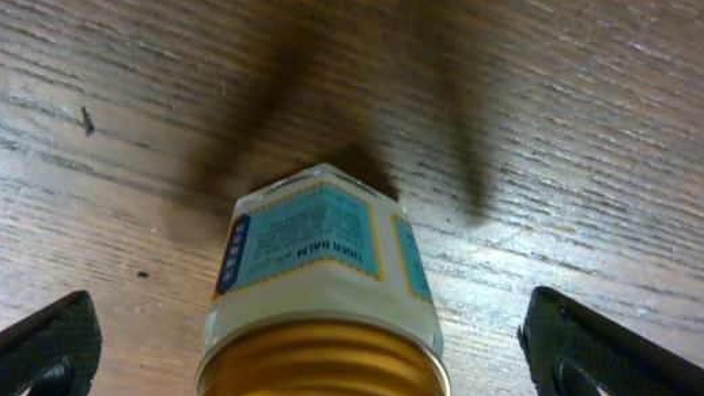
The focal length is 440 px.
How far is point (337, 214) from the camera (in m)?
0.082
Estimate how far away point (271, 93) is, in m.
0.090
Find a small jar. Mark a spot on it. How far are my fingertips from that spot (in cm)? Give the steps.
Where the fingertips would meet: pixel (310, 313), depth: about 9.5 cm
Small jar: pixel (324, 328), depth: about 6.1 cm
Ahead = object depth - fingertip depth = 6.1 - 9.5 = -3.4 cm
Right of the fingertips: about 0.2 cm
Down from the fingertips: about -1.0 cm
Straight-line distance = sqrt(ahead^2 + right^2 + down^2) = sqrt((-3.4)^2 + 0.2^2 + (-1.0)^2) = 3.5 cm
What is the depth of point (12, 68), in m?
0.088
